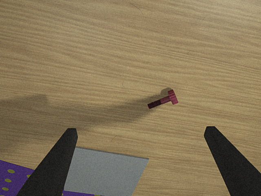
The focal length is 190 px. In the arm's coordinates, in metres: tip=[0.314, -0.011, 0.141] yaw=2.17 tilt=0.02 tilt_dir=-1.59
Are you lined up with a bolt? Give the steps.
Bolt: at (164, 100)
Spot straight below the gripper: (138, 91)
Gap right in the picture ≈ 0.026 m
Gap up in the picture ≈ -0.003 m
Picture right, in the arm's axes = (cos(yaw), sin(yaw)) = (cos(2.17), sin(2.17)) = (-0.564, 0.826)
Picture up, in the arm's axes = (-sin(yaw), cos(yaw)) = (-0.826, -0.564)
Move = gap right × picture right + gap up × picture up = 0.026 × (-0.564, 0.826) + (-0.003) × (-0.826, -0.564) = (-0.012, 0.023) m
New position = tip + move = (0.314, -0.011) + (-0.012, 0.023) = (0.302, 0.012) m
Distance to move = √((-0.012)² + 0.023²) = 0.026 m
Lined up (within 0.02 m)? 0.026 ≥ 0.02, so no
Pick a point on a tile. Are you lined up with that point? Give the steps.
Tile: at (104, 172)
Spot straight below the gripper: (138, 91)
Gap right in the picture ≈ -0.045 m
Gap up in the picture ≈ -0.135 m
Picture right, in the arm's axes = (cos(yaw), sin(yaw)) = (cos(2.17), sin(2.17)) = (-0.564, 0.826)
Picture up, in the arm's axes = (-sin(yaw), cos(yaw)) = (-0.826, -0.564)
Move = gap right × picture right + gap up × picture up = -0.045 × (-0.564, 0.826) + (-0.135) × (-0.826, -0.564) = (0.137, 0.039) m
New position = tip + move = (0.314, -0.011) + (0.137, 0.039) = (0.451, 0.028) m
Distance to move = √(0.137² + 0.039²) = 0.142 m
Lined up (within 0.02 m)? 0.142 ≥ 0.02, so no
